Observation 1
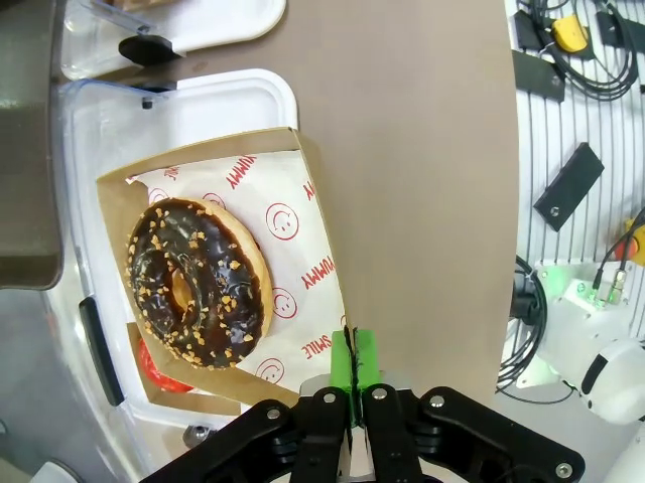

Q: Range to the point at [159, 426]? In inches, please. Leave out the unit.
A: 18.6
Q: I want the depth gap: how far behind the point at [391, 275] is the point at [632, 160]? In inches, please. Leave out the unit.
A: 2.7
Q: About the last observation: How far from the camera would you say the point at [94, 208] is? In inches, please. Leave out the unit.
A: 16.0
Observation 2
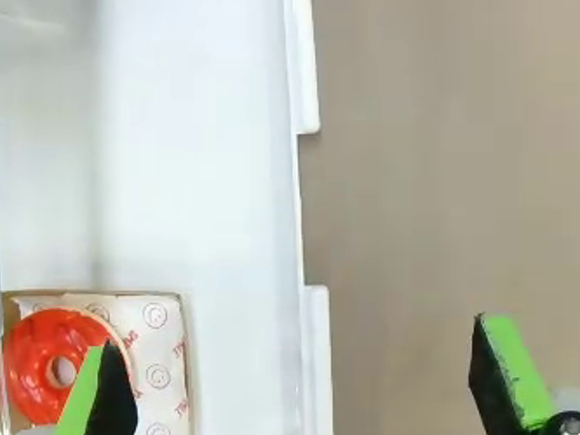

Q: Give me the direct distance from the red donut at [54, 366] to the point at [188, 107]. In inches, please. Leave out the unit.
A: 7.9
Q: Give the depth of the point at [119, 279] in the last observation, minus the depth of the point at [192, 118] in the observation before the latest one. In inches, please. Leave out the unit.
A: 2.3
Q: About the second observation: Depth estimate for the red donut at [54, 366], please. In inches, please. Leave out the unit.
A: 15.7
